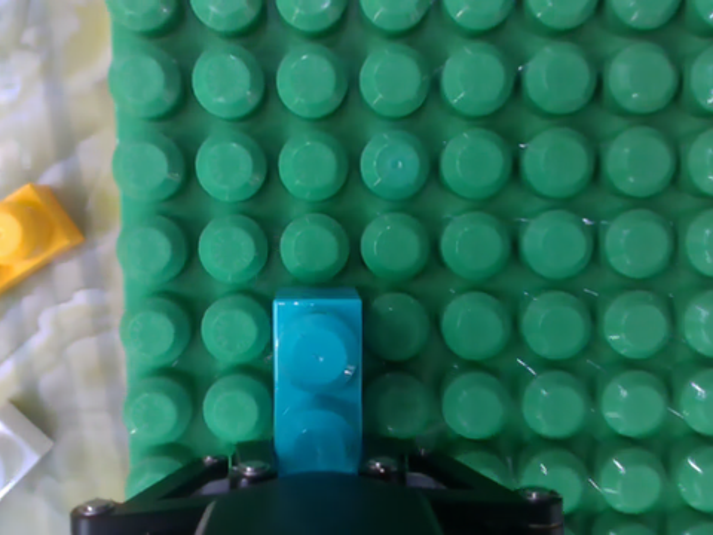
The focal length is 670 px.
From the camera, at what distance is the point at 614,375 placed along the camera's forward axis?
27.4 cm

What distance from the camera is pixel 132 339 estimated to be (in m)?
0.261

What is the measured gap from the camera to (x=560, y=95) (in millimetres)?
258

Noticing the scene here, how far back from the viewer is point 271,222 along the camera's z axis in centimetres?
26.5

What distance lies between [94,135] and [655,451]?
282 millimetres

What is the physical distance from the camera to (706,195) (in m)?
0.264

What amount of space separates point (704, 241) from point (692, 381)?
5.6 cm

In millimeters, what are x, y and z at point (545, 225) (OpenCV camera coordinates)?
(73, -16, 263)

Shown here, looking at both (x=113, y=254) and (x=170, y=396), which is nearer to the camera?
(x=170, y=396)

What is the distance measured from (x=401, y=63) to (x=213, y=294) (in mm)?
116

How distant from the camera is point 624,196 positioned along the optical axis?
0.876ft

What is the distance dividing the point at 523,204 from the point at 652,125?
5.7 centimetres

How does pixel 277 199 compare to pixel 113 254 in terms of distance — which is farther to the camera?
pixel 113 254

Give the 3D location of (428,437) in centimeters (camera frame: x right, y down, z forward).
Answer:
(2.9, 6.9, 27.6)

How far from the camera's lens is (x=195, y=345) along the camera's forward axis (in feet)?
0.883

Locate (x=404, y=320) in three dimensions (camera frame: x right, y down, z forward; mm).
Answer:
(19, 21, 266)

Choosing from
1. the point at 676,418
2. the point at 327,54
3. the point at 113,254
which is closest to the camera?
the point at 327,54

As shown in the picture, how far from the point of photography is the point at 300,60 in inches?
9.89

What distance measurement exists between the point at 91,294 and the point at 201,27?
14.1 centimetres

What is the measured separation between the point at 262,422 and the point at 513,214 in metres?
0.129

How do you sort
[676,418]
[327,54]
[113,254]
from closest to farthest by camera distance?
[327,54] < [676,418] < [113,254]

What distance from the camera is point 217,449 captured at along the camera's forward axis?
0.896 ft

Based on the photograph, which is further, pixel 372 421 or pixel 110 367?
pixel 110 367
